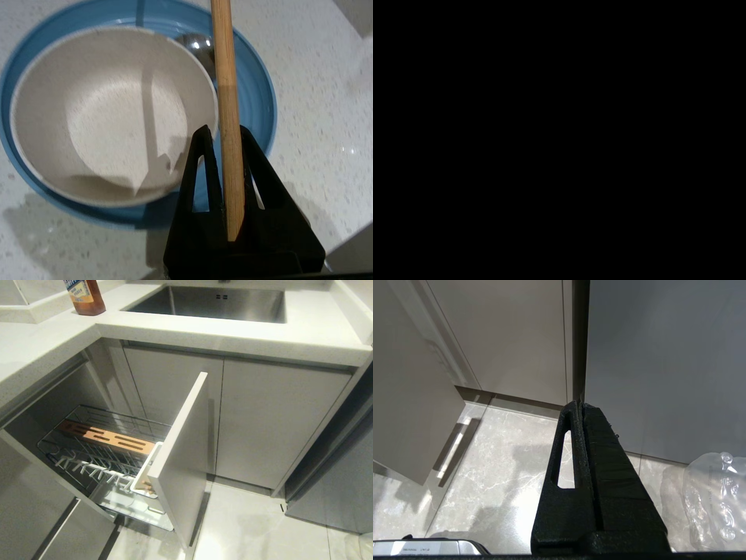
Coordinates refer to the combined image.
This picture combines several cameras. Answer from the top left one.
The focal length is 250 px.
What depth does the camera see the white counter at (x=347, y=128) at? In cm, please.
23.6 centimeters.

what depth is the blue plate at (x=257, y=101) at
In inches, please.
8.4 inches.

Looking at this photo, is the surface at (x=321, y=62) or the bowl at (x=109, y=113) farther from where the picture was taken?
The surface at (x=321, y=62).

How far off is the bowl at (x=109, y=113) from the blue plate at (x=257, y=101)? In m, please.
0.122 meters.

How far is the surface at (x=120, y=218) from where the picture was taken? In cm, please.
16.2 centimeters.

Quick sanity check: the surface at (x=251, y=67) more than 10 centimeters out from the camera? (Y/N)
Y.

